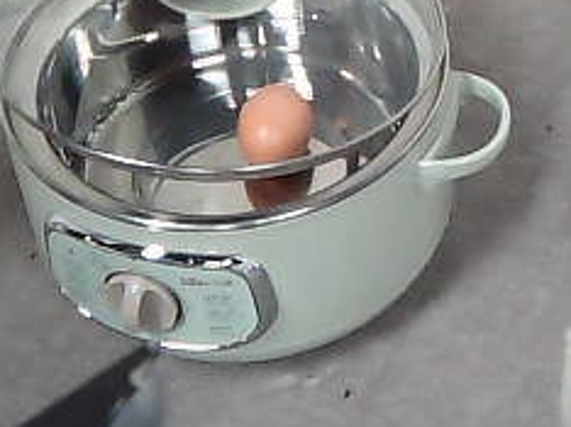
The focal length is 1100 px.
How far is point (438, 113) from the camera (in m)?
0.561
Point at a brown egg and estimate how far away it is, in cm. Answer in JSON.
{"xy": [274, 123], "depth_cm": 62.1}
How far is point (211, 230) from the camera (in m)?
0.506
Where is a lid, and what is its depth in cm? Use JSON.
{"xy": [223, 45], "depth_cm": 65.3}
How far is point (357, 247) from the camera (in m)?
0.546
